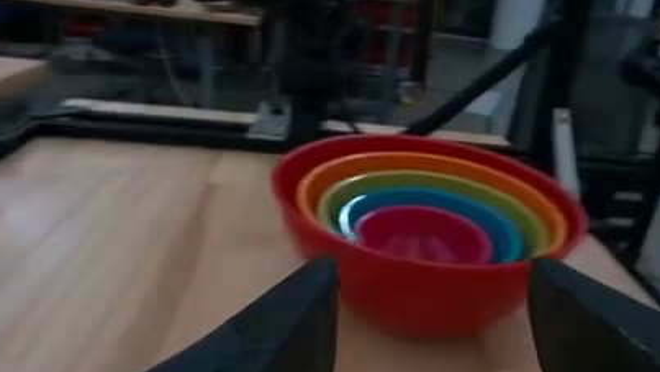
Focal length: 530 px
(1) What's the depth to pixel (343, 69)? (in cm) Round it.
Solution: roughly 74 cm
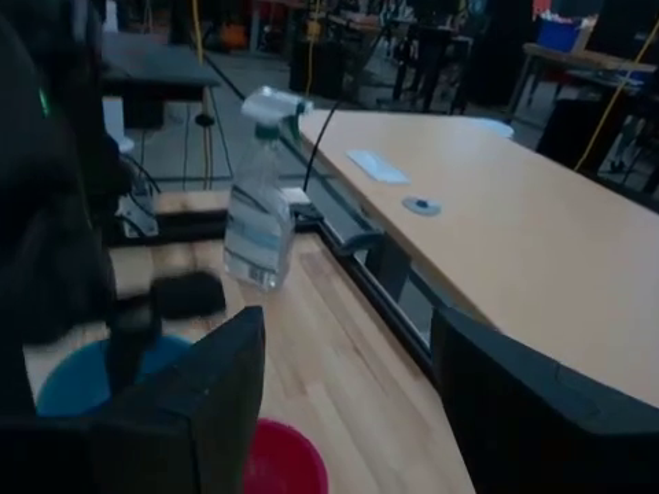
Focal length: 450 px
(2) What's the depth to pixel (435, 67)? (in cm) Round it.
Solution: roughly 416 cm
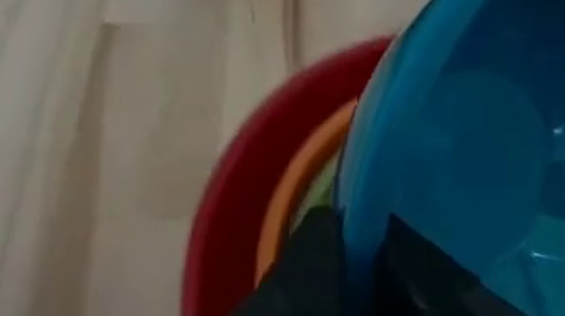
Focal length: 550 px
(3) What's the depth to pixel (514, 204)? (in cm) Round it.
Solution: roughly 15 cm
